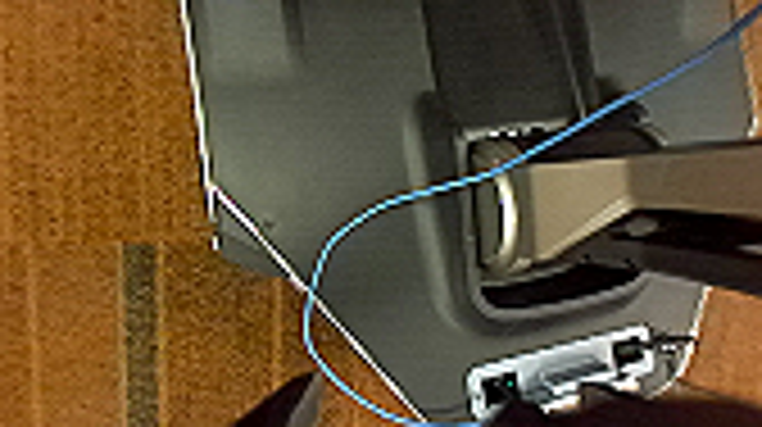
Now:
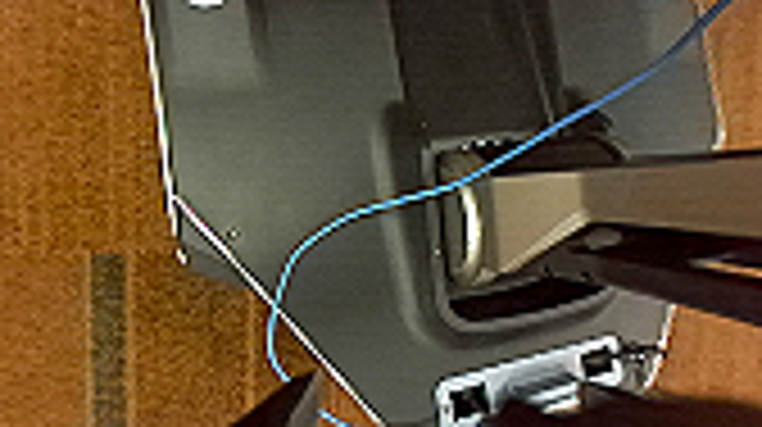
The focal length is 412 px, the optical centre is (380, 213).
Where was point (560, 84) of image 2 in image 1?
[592, 73]
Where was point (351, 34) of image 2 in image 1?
[383, 23]
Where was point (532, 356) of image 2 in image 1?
[568, 343]
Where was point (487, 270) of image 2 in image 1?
[523, 257]
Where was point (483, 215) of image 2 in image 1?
[519, 203]
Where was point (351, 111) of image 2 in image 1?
[383, 100]
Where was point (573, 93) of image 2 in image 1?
[607, 83]
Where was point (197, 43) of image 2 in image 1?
[233, 34]
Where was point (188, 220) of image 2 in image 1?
[224, 207]
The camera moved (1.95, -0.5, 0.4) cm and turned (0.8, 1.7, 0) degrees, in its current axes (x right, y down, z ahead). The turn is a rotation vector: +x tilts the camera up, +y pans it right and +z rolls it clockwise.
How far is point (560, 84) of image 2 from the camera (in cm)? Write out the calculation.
In image 1: (592, 73)
Lens distortion: small
With the camera's turn undone = (592, 73) rotated by (-0.8, -1.7, 0) degrees = (576, 81)
Parallax in x = 576 - 560 = 16 px
Pixels from centre = 576 - 380 = 196 px
Depth = (focal length × move right - pixels from centre × move ahead) / parallax = (412 × 1.95 - 196 × 0.4) / 16 = (803.4 - 78.4) / 16 = 725 / 16 = 45.3 cm
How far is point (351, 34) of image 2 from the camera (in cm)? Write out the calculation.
In image 1: (383, 23)
Lens distortion: small
With the camera's turn undone = (383, 23) rotated by (-0.8, -1.7, 0) degrees = (371, 30)
Parallax in x = 371 - 351 = 20 px
Pixels from centre = 371 - 380 = -9 px
Depth = (focal length × move right - pixels from centre × move ahead) / parallax = (412 × 1.95 - (-9) × 0.4) / 20 = (803.4 - (-3.6)) / 20 = 807 / 20 = 40.4 cm
